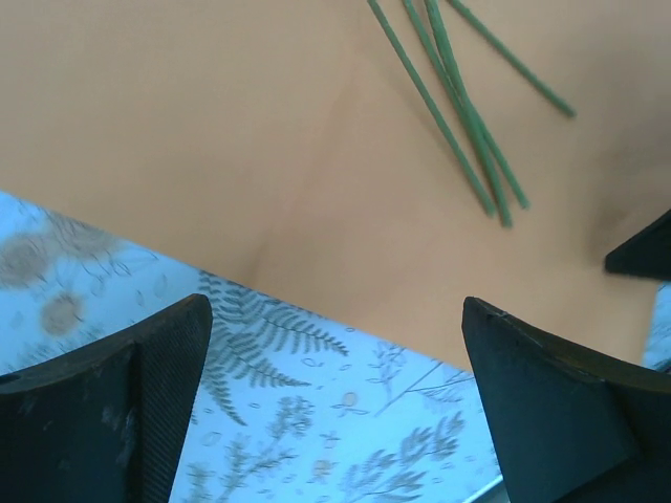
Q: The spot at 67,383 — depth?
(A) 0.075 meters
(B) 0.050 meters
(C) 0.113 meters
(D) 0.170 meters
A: (A) 0.075 meters
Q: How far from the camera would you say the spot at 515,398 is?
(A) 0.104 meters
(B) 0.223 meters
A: (A) 0.104 meters
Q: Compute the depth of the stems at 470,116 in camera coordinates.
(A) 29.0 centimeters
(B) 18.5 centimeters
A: (A) 29.0 centimeters
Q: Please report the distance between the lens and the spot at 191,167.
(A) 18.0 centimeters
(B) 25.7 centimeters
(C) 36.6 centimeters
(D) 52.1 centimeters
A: (B) 25.7 centimeters
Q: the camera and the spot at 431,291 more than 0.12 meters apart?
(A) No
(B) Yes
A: (B) Yes
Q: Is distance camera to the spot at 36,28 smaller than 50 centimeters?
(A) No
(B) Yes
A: (B) Yes
